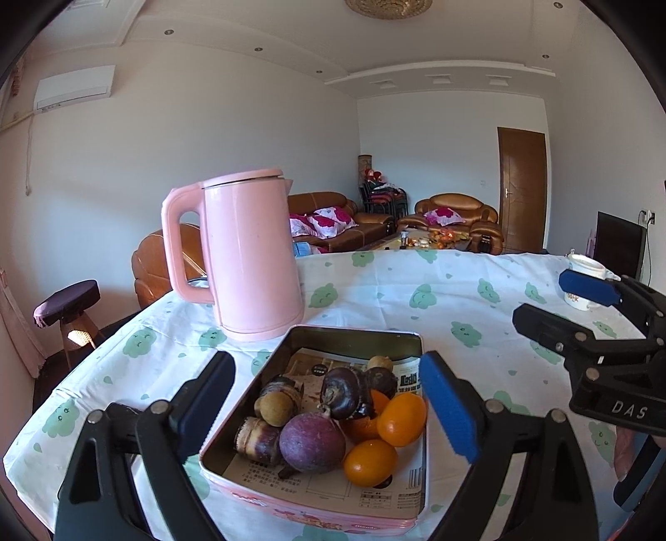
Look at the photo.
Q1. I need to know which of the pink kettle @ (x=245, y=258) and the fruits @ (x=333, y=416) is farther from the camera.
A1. That would be the pink kettle.

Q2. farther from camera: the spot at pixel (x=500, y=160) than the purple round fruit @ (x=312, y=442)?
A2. Yep

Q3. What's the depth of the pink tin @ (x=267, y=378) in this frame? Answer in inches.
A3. That's 9.0 inches.

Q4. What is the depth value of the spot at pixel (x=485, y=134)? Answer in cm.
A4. It's 298.7 centimetres away.

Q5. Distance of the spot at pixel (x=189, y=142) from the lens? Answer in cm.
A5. About 194.4 centimetres from the camera.

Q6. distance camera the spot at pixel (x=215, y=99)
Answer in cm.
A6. Maybe 200.2 centimetres.

